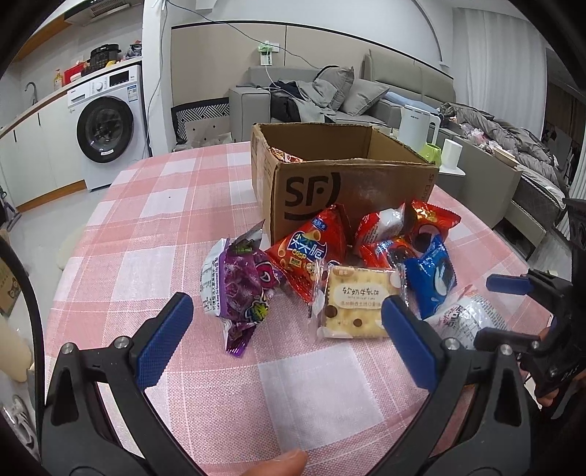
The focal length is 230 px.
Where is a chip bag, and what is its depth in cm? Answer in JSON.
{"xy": [320, 238], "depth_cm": 24.8}
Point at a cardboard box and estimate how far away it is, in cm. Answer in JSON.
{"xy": [357, 167], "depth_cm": 25.1}
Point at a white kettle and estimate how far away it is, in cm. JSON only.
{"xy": [414, 127], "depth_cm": 109.5}
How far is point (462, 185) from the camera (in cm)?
113.4
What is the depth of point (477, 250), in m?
0.322
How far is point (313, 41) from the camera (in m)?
1.989
